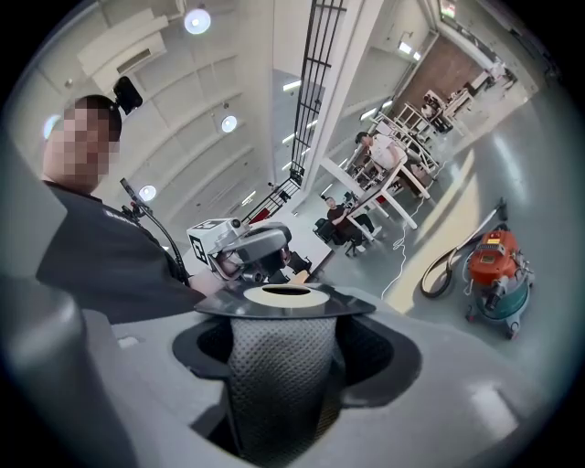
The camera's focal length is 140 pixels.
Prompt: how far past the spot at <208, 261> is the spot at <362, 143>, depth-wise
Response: Roughly 1.79 meters

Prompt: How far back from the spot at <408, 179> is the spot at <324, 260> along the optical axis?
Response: Roughly 2.58 meters

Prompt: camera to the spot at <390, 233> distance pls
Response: Roughly 2.13 meters

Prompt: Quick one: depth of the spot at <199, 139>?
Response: Roughly 3.89 meters

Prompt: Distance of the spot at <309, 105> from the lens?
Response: Roughly 2.89 meters

